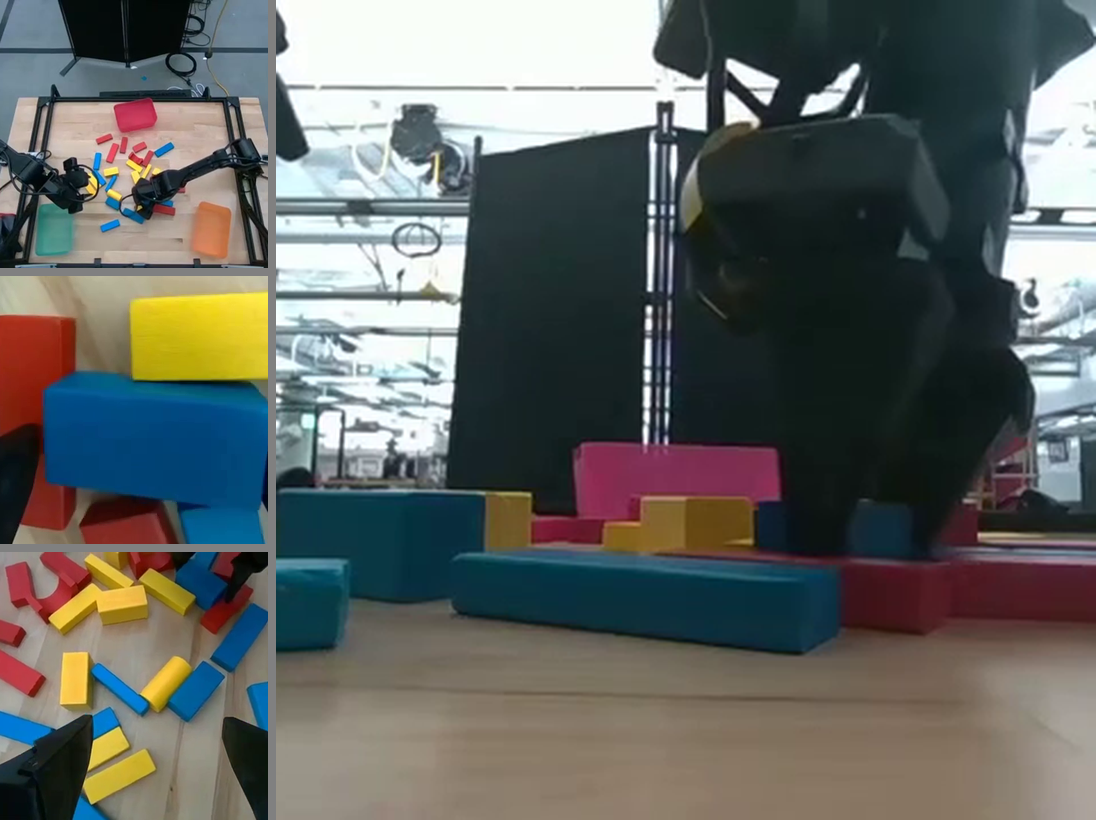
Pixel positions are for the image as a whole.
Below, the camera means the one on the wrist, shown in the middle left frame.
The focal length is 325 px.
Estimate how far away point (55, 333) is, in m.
0.100
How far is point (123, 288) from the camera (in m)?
0.105
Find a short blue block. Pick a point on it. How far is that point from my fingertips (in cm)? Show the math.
Where the fingertips would meet: pixel (146, 435), depth: about 10.9 cm
Short blue block: pixel (157, 438), depth: about 8.2 cm
Ahead = object depth - fingertip depth = 8.2 - 10.9 = -2.7 cm
Right of the fingertips: about 0.0 cm
Down from the fingertips: about -0.4 cm
Straight-line distance = sqrt(ahead^2 + right^2 + down^2) = sqrt((-2.7)^2 + 0.0^2 + (-0.4)^2) = 2.7 cm
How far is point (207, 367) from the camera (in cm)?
8.6
